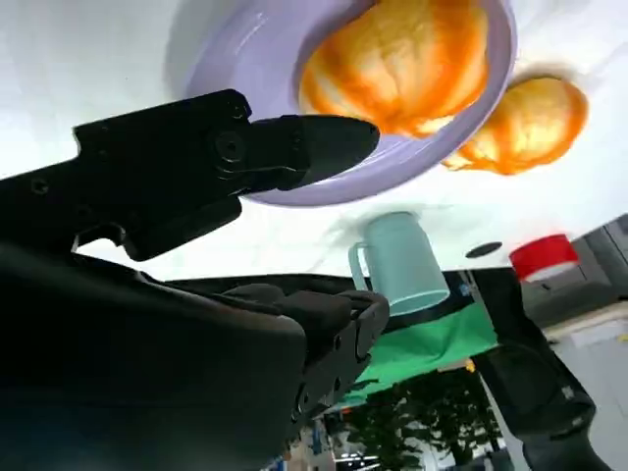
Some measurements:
For this image, determine the depth of the spot at <507, 260>. Round it.
27 inches
Estimate how far from the lens the spot at <423, 165> is. Round it.
12 inches
In this picture, how far from the camera is the plate at pixel <236, 54>? Round it.
8 inches
Depth check: which is nearer the camera, the spot at <362, 248> or the spot at <383, 69>?
the spot at <383, 69>
How far does the mug at pixel <402, 266> lie from the point of view of this shot? Round it.
15 inches
Tell me how far into the scene the spot at <403, 348> sits, measured from the camera. Round it.
38 inches
